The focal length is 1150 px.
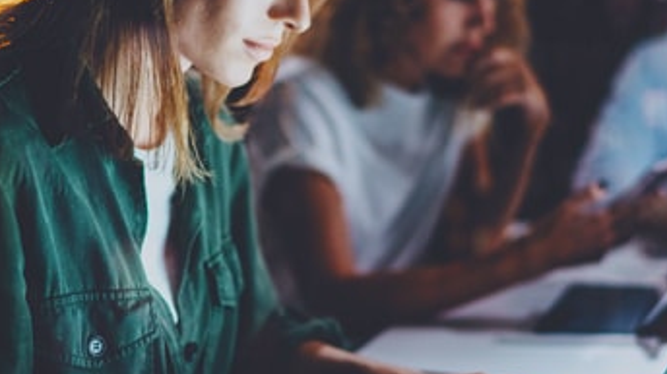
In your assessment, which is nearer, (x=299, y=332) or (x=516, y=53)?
(x=299, y=332)

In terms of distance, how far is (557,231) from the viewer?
5.75 ft

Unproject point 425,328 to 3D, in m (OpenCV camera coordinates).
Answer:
(0.13, 0.20, 1.64)

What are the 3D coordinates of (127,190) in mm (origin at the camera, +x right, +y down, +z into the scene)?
(-209, 4, 1155)

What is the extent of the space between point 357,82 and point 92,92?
1.05m

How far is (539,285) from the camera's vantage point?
1.90 meters

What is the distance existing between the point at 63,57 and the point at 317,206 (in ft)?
2.81

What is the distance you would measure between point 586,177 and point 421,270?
1.20m

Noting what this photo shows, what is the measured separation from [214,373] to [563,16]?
2.79 metres

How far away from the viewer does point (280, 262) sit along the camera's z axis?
1918 millimetres

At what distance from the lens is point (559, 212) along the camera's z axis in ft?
5.73

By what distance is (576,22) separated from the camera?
3.85m

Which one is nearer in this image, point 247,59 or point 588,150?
point 247,59

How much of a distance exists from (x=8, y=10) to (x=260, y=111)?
894 mm

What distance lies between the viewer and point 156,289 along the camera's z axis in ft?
3.87

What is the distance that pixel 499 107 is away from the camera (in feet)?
7.38

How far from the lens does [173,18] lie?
1.14 meters

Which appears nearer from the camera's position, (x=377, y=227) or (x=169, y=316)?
(x=169, y=316)

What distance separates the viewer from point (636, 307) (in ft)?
5.55

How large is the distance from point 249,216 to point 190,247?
6.4 inches

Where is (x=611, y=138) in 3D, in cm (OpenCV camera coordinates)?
(70, -12, 290)

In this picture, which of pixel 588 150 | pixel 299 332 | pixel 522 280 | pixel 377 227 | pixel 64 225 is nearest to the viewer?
pixel 64 225

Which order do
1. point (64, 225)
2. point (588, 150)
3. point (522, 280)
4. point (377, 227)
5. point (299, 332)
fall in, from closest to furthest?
point (64, 225)
point (299, 332)
point (522, 280)
point (377, 227)
point (588, 150)
